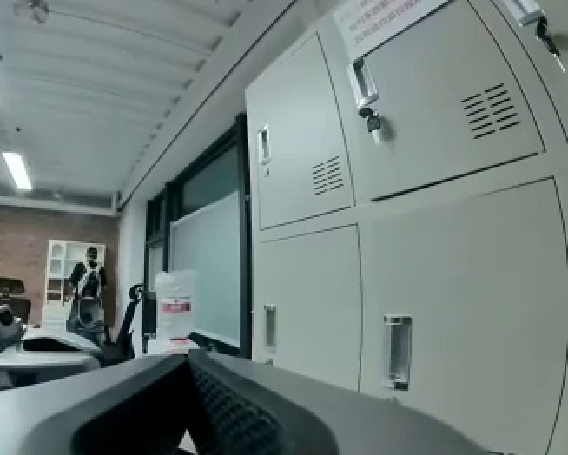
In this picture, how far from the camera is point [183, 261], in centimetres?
266.8 centimetres
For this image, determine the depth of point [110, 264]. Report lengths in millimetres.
3870 millimetres
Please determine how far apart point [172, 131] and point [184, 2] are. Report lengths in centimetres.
125.4 centimetres
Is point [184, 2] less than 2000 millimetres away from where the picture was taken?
yes
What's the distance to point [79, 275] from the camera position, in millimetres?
3071 millimetres
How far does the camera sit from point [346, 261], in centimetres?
46.9 centimetres
